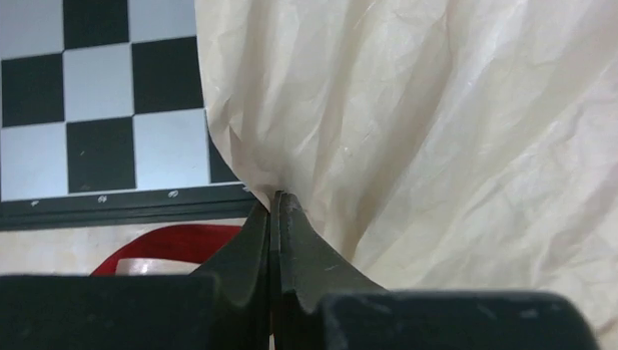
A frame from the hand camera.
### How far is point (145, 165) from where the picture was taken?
approximately 20.0 cm

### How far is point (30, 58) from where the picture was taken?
approximately 20.4 cm

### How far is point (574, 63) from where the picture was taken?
approximately 16.1 cm

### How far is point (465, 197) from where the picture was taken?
approximately 16.7 cm

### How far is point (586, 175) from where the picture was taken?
approximately 16.6 cm

